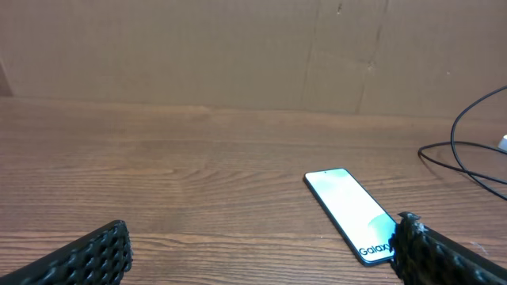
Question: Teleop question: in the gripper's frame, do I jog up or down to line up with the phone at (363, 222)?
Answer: Move down.

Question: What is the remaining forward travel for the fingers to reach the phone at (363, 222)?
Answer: Roughly 17.2 cm.

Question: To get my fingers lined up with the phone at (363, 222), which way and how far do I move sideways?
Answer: From here, 13.6 cm right.

